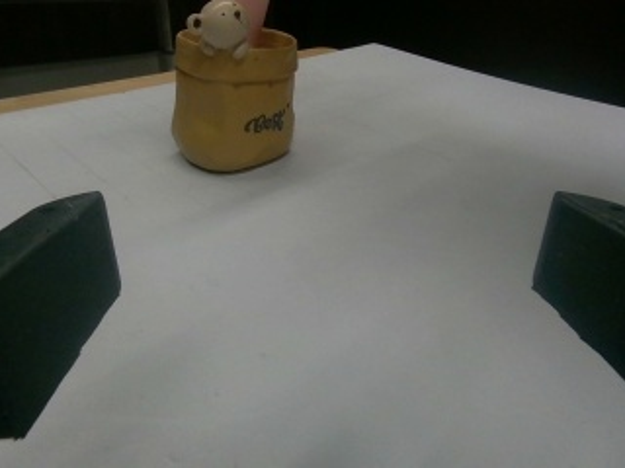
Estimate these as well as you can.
Taking depth into account, what's the distance between the surface at (262, 168) and the surface at (192, 182) in metres? Tell me briefly. -> Estimated: 0.050 m.
From the camera's point of view, which is nearer: the surface at (102, 141) or the surface at (543, 394)? Tell me briefly. -> The surface at (543, 394) is the nearer one.
i need the depth for the surface at (192, 182)
Give it in metres. Tell me briefly. -> The surface at (192, 182) sits about 0.271 m away.
In terms of depth, which comes first from the camera: the surface at (381, 301) or the surface at (493, 194)? Tell me briefly. -> That's the surface at (381, 301).
